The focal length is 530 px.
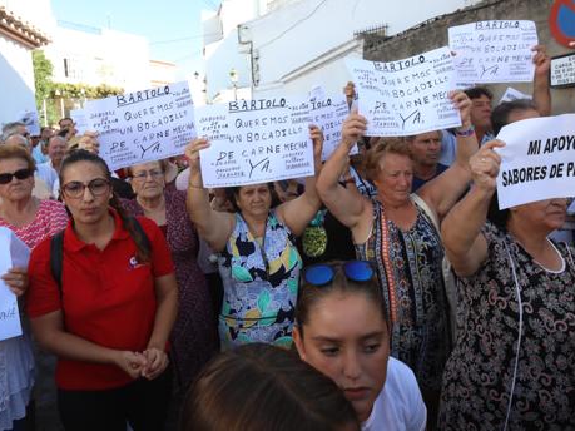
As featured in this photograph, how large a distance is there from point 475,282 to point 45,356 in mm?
4434

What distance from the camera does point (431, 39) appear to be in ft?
33.3

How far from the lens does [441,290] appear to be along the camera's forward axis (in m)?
2.78

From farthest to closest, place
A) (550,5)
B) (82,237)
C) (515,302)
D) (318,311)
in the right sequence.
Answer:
(550,5), (82,237), (515,302), (318,311)

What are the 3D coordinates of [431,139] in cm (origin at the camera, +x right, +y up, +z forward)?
(96, 51, 355)

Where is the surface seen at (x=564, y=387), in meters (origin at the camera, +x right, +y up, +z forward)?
(1.05, -0.65, 2.04)

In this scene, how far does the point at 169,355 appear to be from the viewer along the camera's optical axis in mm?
3086

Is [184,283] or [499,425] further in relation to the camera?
[184,283]

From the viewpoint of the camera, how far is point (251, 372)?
3.41 feet

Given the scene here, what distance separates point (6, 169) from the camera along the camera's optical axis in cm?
310

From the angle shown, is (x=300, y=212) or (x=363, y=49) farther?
(x=363, y=49)

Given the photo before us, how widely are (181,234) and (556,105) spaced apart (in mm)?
5327

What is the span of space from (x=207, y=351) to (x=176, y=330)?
256mm

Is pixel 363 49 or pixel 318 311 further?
pixel 363 49

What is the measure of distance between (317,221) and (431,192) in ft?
2.21

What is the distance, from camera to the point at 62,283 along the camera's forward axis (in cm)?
239

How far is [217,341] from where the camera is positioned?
342 centimetres

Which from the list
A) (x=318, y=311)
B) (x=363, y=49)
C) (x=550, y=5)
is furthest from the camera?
(x=363, y=49)

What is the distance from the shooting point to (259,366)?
3.45 feet

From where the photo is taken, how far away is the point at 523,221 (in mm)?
2195

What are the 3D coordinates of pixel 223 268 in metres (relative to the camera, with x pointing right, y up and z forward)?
(-0.35, -0.29, 2.92)

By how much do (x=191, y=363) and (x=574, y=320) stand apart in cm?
216

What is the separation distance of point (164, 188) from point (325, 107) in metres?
1.24
